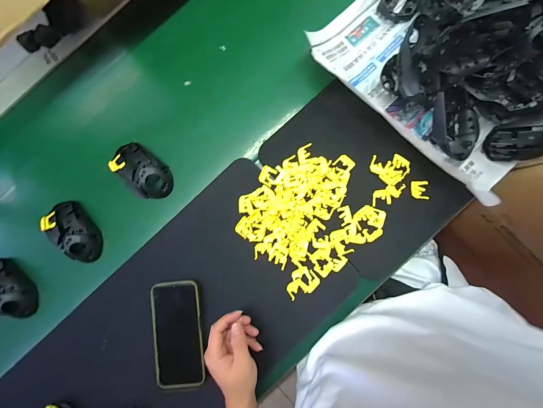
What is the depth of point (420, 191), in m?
0.42
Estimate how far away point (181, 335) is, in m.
0.41
